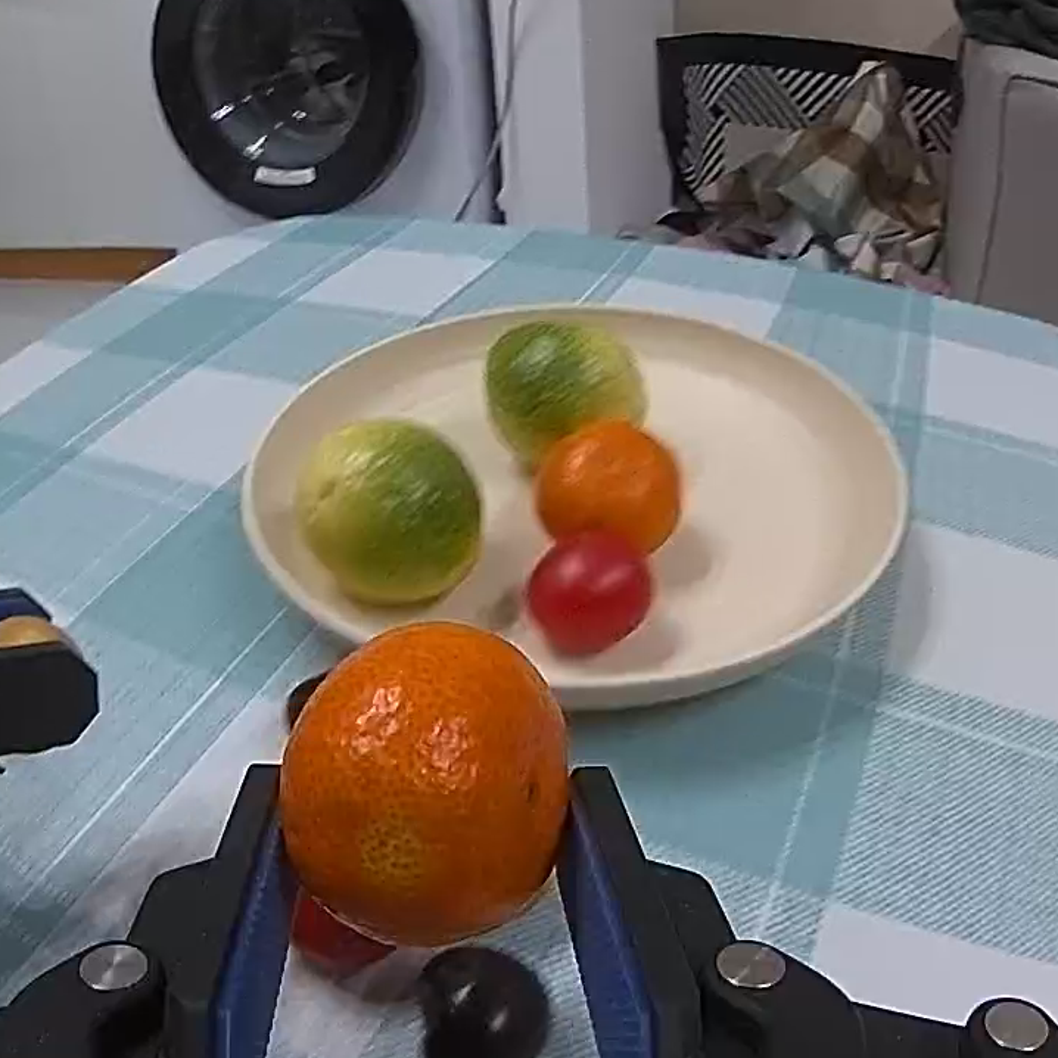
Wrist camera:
[request] If the gripper always grabs whichever remaining object is closest to the camera, would it grab the green citrus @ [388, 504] later than the orange @ [422, 790]?
1. yes
2. no
[reply] 1
[request] Towing the green citrus and the orange @ [422, 790] away from the lens together, is the green citrus the trailing one?
1. yes
2. no
[reply] 2
[request] With a gradient filter shading the lower part of the frame, which of the orange @ [422, 790] or the green citrus receives heavier shading?
1. the green citrus
2. the orange
[reply] 2
[request] If someone viewed this photo upside down, would the green citrus look lower than the orange @ [422, 790] to them?
1. no
2. yes
[reply] 2
